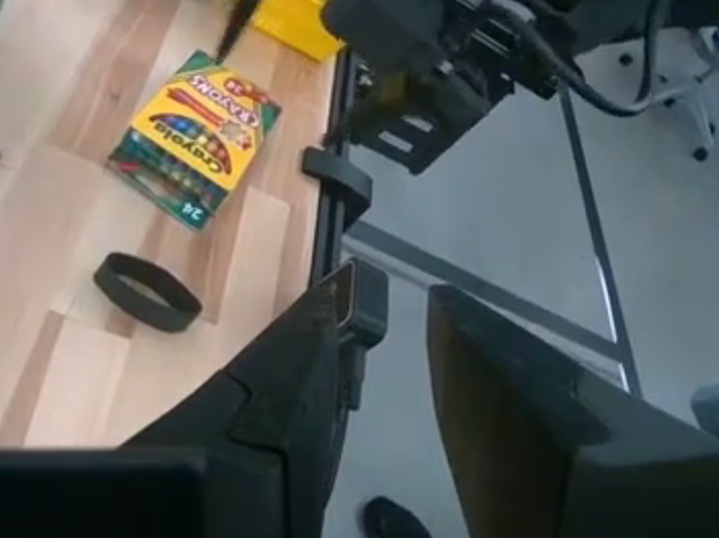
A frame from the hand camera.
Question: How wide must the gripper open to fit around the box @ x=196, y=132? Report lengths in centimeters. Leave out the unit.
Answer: 7.3

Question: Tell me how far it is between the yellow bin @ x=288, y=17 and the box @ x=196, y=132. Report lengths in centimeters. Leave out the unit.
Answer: 17.3

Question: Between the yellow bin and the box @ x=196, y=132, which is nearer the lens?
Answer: box

